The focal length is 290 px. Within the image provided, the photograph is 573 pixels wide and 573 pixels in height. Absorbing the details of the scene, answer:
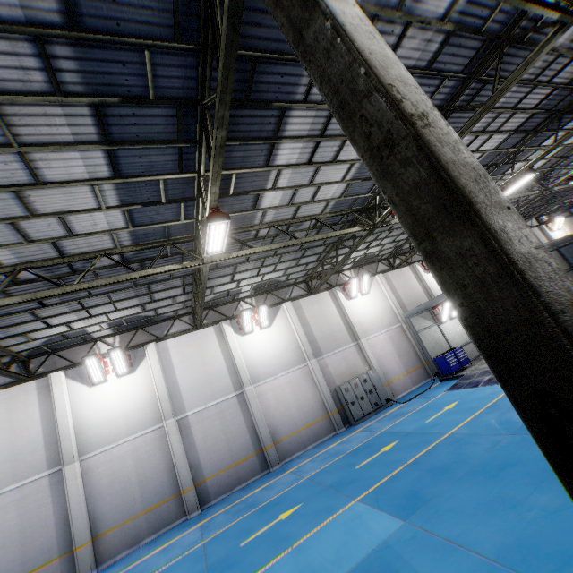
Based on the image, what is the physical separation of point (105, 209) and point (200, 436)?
11.4 metres

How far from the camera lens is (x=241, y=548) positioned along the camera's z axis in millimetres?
7930

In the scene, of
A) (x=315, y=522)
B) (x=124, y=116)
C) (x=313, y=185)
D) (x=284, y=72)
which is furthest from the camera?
(x=313, y=185)

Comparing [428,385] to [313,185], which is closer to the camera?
[313,185]

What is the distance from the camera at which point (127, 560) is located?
10.7m

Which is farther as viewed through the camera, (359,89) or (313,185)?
(313,185)

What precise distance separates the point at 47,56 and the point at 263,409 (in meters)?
15.0

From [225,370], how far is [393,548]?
37.5 feet

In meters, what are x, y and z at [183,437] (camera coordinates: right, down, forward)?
(-4.90, 7.21, 13.70)

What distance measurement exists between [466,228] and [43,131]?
692 centimetres

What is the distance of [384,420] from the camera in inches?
565

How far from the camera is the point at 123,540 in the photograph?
11609 millimetres

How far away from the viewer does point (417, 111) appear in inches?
72.8

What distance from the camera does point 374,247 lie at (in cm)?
1891

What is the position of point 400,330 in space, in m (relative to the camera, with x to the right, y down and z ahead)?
(8.02, 3.11, 20.12)

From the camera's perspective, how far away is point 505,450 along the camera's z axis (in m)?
7.04

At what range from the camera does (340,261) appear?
1554cm

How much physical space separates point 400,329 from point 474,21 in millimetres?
16755

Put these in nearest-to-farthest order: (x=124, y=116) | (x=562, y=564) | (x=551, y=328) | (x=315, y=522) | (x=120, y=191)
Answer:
1. (x=551, y=328)
2. (x=562, y=564)
3. (x=124, y=116)
4. (x=120, y=191)
5. (x=315, y=522)

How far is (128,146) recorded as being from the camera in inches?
235

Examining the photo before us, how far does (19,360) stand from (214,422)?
29.5ft

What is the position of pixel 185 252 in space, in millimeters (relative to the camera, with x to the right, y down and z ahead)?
(-3332, -1140, 9477)

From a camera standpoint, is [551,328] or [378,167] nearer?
[551,328]
